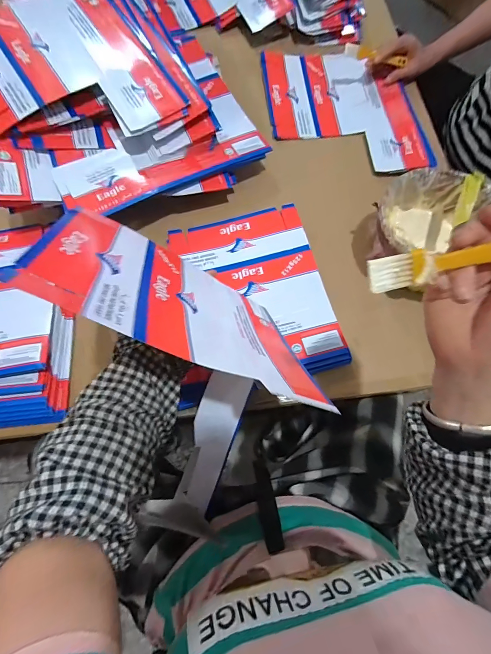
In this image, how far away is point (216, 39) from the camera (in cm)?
75.0

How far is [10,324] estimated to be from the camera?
0.470 m

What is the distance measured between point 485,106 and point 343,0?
0.391 metres

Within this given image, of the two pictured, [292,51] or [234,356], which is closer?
[234,356]

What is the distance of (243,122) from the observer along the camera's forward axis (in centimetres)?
59.1

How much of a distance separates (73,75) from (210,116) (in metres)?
0.224

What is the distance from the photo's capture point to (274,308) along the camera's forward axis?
52.2 cm

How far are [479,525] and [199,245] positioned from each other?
51.2 cm

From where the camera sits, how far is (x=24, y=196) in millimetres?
488

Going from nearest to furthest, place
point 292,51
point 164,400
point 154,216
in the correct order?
1. point 164,400
2. point 154,216
3. point 292,51

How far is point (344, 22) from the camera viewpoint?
72.5 centimetres

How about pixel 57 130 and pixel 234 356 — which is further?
pixel 57 130

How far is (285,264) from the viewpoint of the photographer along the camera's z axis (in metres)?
0.548

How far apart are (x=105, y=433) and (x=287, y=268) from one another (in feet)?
1.265

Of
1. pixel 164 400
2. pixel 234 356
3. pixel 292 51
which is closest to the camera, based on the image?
pixel 234 356

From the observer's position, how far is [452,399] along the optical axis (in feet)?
0.842

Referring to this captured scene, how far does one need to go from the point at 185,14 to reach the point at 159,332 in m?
0.885

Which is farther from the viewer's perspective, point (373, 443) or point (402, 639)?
point (373, 443)

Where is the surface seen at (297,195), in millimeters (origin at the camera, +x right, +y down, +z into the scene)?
(101, -254, 612)

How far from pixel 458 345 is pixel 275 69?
0.751 meters

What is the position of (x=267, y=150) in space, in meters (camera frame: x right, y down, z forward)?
(0.040, -0.322, 0.577)

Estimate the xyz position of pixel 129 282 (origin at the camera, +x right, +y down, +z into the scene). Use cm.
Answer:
(-11.1, -4.3, 30.4)

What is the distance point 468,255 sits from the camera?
0.208 meters
